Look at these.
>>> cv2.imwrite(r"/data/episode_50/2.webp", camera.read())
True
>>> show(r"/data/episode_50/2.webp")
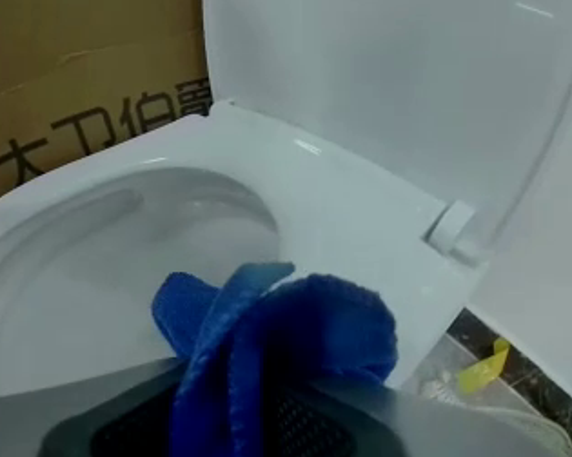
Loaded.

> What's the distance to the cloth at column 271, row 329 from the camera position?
0.087 m
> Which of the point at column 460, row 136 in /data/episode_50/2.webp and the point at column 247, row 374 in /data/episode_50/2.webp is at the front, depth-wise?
the point at column 247, row 374 in /data/episode_50/2.webp
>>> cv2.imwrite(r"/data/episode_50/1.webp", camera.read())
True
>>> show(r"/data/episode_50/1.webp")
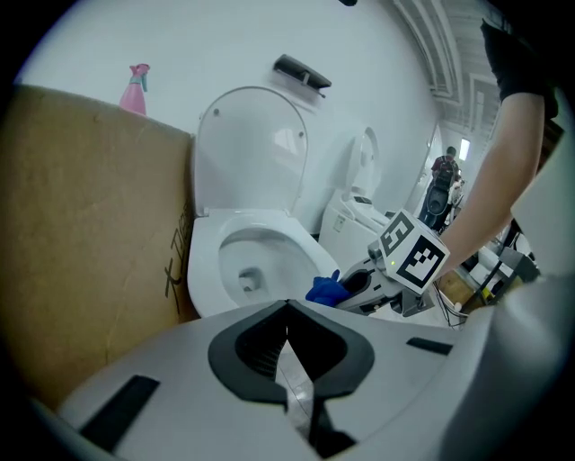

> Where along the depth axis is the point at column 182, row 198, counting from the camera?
0.317 m
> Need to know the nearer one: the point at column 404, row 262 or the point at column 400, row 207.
the point at column 404, row 262
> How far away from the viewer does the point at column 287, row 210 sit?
0.544 m
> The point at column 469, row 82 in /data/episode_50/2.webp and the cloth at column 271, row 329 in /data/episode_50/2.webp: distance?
0.165 m
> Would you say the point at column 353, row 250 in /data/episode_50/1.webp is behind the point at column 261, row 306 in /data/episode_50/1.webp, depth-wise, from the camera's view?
yes
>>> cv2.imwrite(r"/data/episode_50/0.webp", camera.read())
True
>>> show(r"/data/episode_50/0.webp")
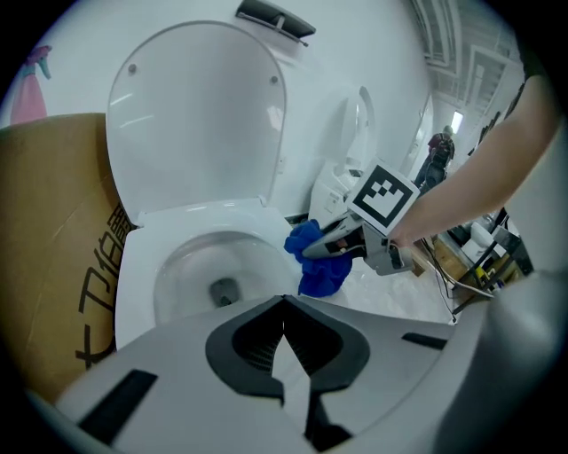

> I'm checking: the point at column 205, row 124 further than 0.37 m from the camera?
no
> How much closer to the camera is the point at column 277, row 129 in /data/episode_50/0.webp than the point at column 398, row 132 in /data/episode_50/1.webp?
0.749 m
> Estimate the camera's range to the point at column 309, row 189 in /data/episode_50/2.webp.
0.215 m
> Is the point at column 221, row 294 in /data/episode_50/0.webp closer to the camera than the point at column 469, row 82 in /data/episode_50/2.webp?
no
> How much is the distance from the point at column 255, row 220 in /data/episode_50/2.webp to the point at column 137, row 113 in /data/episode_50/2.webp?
0.215 m
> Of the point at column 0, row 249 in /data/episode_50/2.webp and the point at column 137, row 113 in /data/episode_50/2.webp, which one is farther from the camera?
the point at column 137, row 113 in /data/episode_50/2.webp
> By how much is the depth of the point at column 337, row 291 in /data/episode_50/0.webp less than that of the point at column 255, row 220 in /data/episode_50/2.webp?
0.106 m
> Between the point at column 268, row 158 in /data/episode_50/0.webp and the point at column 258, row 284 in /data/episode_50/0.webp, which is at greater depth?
the point at column 258, row 284 in /data/episode_50/0.webp
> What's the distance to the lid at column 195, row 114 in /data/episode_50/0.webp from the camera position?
0.179 m
